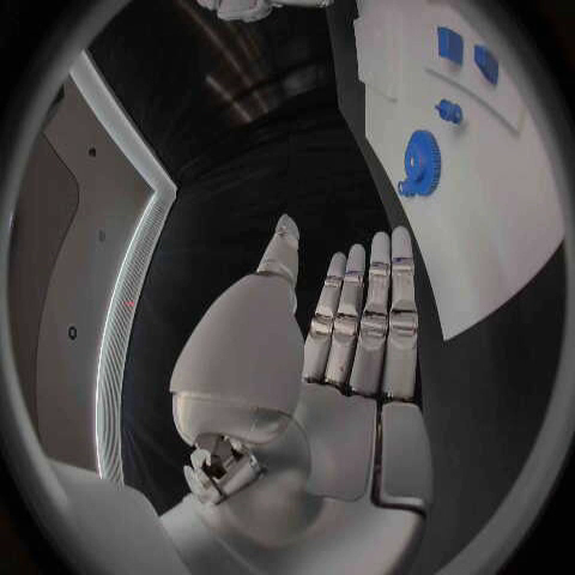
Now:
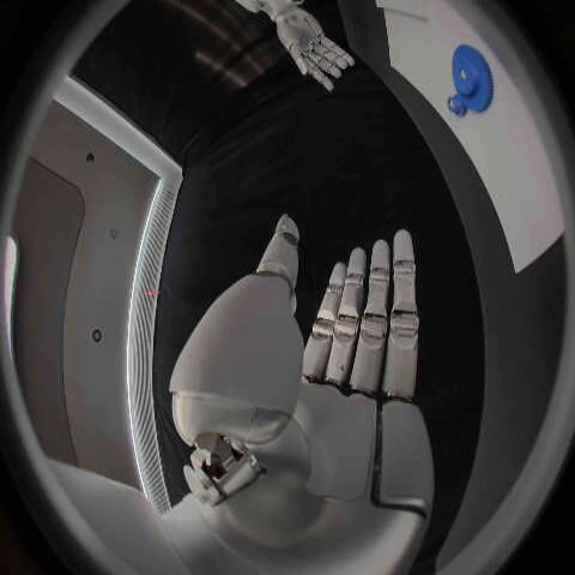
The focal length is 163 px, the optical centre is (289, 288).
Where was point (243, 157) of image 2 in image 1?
[234, 203]
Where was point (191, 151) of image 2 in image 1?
[188, 173]
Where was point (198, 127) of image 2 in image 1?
[197, 151]
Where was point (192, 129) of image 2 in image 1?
[191, 152]
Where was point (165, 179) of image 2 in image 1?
[159, 194]
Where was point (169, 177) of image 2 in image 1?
[163, 194]
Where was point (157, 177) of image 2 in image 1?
[151, 191]
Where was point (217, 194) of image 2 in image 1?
[203, 237]
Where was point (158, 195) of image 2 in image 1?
[150, 209]
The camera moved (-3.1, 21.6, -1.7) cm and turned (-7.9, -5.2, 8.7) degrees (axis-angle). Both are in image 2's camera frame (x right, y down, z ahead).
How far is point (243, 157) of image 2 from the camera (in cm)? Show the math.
Match in image 1: (234, 203)
Lens distortion: too large to triangulate
Estimated depth: about 103.5 cm
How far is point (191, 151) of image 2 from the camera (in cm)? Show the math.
Match in image 1: (188, 173)
Lens distortion: too large to triangulate
Estimated depth: about 144.3 cm
